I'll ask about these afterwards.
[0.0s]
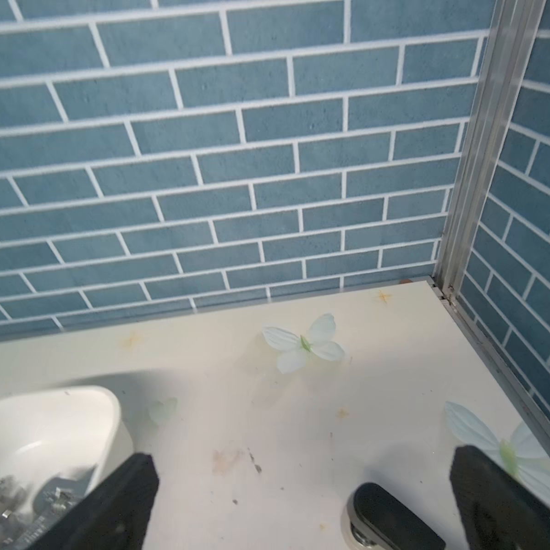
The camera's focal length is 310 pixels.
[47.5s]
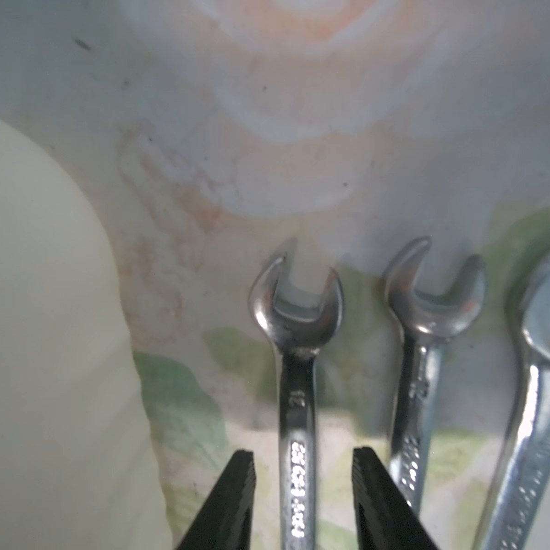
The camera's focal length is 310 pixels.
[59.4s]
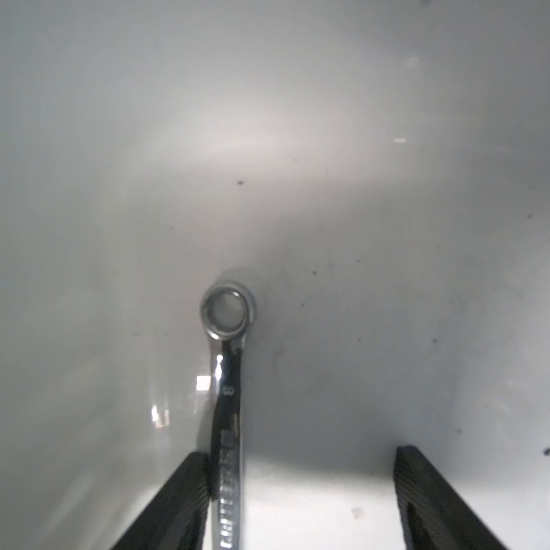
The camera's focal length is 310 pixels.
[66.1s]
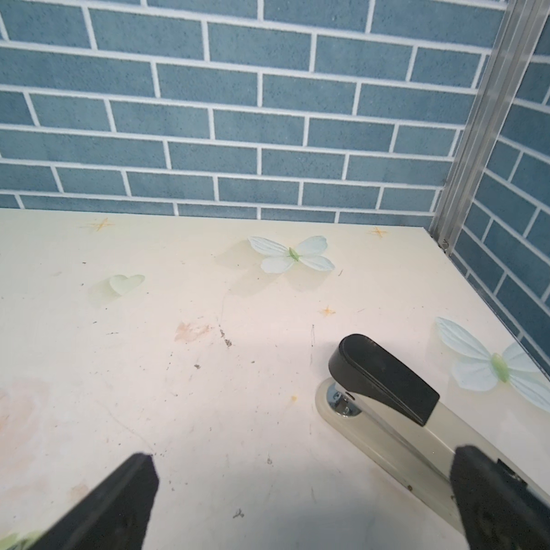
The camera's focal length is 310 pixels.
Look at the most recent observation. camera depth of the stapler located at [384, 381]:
7.1 in.
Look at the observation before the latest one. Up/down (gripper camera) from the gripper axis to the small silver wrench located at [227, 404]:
Up.
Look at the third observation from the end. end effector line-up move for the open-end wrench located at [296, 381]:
Right: 0.0 in; up: 0.7 in.
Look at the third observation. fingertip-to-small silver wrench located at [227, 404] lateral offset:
Left: 0.8 in.
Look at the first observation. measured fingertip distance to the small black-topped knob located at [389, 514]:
6.8 in.
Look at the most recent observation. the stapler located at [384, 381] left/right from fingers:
Right: 2.0 in.
